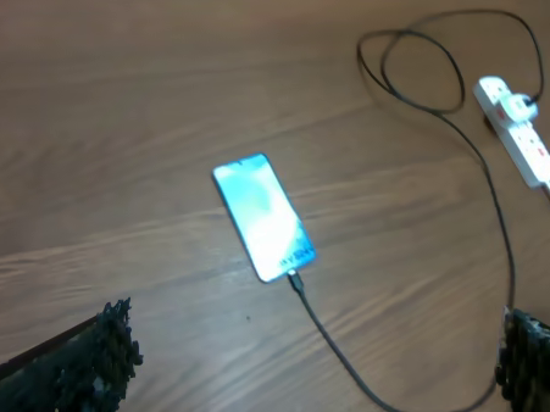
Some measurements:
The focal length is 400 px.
Compute the lateral displacement of the phone from the center of the fingertips. Measure in cm. -> left 5.6 centimetres
